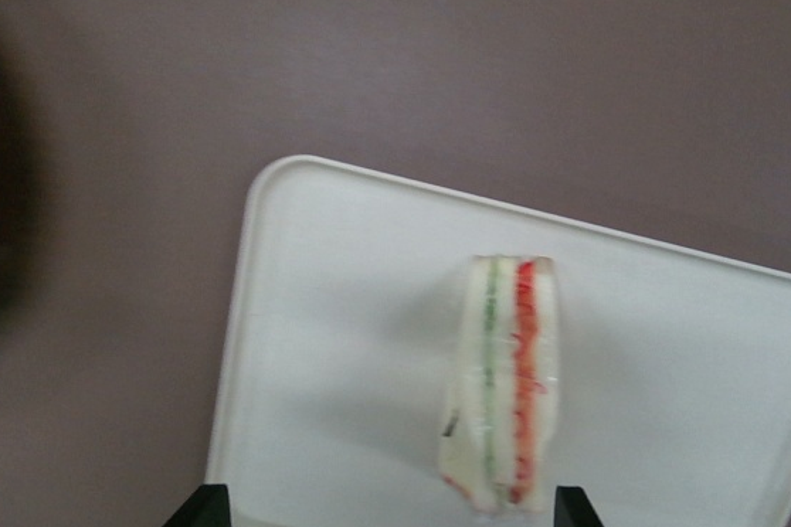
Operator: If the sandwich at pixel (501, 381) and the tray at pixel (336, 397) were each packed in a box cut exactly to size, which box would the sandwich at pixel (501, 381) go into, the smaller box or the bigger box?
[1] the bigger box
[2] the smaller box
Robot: 2
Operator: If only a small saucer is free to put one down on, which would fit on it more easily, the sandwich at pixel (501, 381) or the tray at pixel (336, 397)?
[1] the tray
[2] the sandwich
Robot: 2
